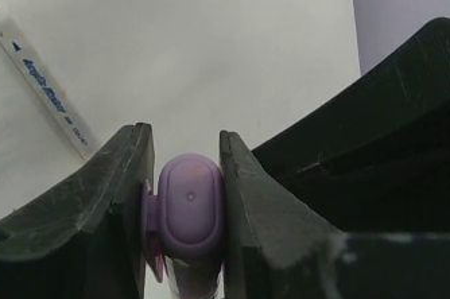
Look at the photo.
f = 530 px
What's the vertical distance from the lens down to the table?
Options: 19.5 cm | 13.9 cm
19.5 cm
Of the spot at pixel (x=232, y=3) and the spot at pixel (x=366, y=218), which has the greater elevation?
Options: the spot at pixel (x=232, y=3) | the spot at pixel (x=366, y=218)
the spot at pixel (x=366, y=218)
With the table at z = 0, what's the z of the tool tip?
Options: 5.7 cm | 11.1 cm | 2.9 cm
11.1 cm
